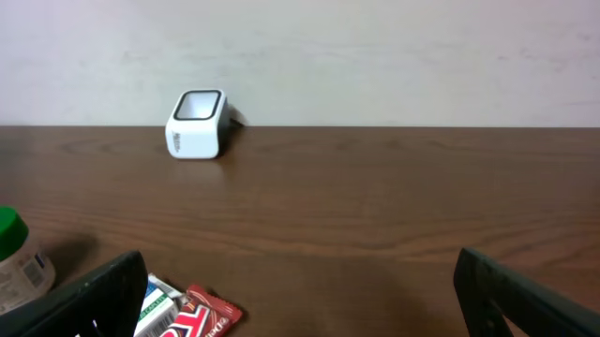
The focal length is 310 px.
[request] To get the green-lidded jar near <28, 274> out of the picture by the shortest sideways route, do I slide it right or left?
[reply] left
[request] If the green-lidded jar near <28, 274> were moved halfway toward the red packet near <207, 317>, would it then be left of the red packet near <207, 317> in the camera's view?
[reply] yes
